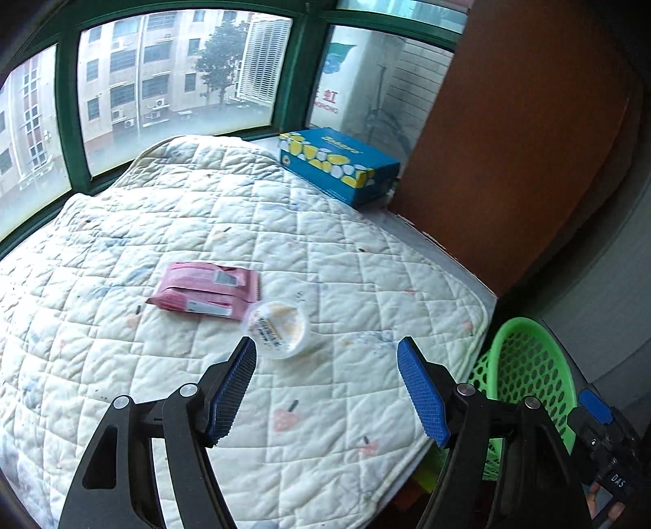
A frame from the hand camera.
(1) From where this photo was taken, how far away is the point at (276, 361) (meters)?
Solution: 0.252 m
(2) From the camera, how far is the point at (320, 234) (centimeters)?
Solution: 39.5 cm
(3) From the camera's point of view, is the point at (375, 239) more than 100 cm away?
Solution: Nope
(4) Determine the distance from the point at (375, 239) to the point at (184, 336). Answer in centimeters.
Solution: 32.4 cm
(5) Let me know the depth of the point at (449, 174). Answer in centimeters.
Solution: 37.4 cm
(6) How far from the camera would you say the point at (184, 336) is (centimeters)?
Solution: 24.3 cm
